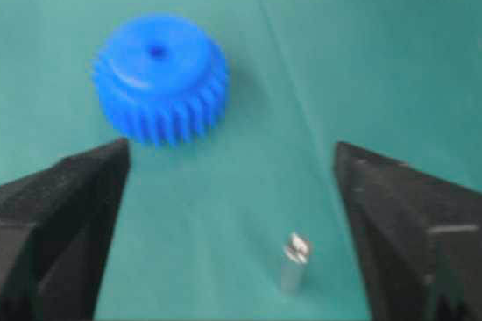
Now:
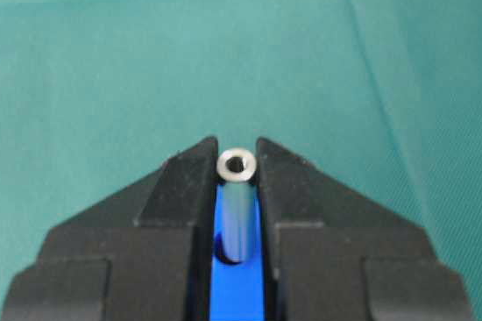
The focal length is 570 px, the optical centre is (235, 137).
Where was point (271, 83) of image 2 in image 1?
out of view
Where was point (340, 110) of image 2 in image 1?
[236, 10]
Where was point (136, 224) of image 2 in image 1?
on the gripper
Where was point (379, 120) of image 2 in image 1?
[261, 15]
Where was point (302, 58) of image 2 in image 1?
out of view
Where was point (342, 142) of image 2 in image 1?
[236, 27]
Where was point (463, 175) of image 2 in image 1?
[313, 42]
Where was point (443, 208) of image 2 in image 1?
[300, 59]
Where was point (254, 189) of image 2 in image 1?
moved
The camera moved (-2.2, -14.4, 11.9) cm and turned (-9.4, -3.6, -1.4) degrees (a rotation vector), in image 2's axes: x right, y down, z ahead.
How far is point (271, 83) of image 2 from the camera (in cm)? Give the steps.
In image 1: out of view, so can't triangulate
Depth ≈ 27.9 cm
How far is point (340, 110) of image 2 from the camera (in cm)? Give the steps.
In image 1: (236, 10)
Lens distortion: small
Corrected for the turn = (236, 10) rotated by (9.4, 3.6, 1.4) degrees = (277, -93)
Shift in y = -93 - 110 = -203 px
Pixels from centre = -93 - 137 = -230 px
Depth = (focal length × move down - pixels from centre × move ahead) / shift = (570 × (-14.4) - (-230) × 11.9) / (-203) = (-8208 - (-2737)) / (-203) = -5471 / (-203) = 27.0 cm
